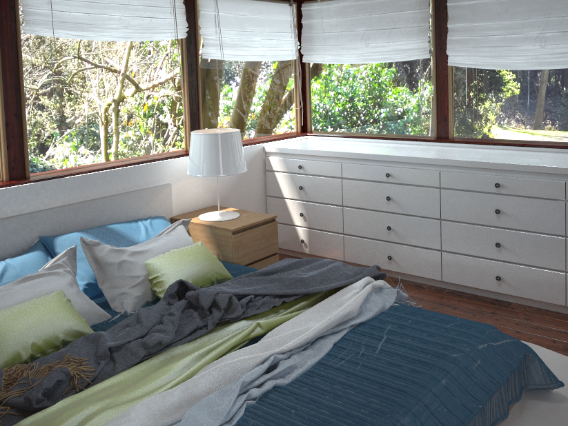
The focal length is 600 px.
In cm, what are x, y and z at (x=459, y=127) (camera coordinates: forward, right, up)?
(454, 134, 65)

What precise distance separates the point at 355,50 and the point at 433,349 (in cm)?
291

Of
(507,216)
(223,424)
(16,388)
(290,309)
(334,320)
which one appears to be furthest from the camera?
(507,216)

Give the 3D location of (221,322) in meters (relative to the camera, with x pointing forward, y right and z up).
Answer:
(2.84, -0.28, -0.49)

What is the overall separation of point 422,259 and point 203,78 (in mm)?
2060

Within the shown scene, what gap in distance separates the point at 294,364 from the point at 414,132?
9.19 ft

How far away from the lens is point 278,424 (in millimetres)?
2169

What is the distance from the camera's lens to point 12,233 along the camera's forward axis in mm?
3350

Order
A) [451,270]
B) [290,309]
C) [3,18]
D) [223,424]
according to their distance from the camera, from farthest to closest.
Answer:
[451,270], [3,18], [290,309], [223,424]

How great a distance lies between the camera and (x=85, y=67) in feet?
12.2

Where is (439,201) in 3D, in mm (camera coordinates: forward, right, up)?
(3999, 1025, 77)

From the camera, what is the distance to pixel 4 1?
326cm

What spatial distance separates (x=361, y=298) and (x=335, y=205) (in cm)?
169

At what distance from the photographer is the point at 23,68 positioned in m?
3.41

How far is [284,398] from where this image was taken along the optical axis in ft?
7.63

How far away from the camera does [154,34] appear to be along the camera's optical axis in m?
4.03

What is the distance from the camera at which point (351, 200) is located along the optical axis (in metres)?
4.45

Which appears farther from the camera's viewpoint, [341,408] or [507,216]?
[507,216]

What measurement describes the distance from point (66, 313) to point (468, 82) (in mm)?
3180

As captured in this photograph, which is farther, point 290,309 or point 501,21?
point 501,21

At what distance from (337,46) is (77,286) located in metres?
2.94

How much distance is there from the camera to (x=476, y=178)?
3.80 metres

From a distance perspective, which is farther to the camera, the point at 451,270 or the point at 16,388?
the point at 451,270
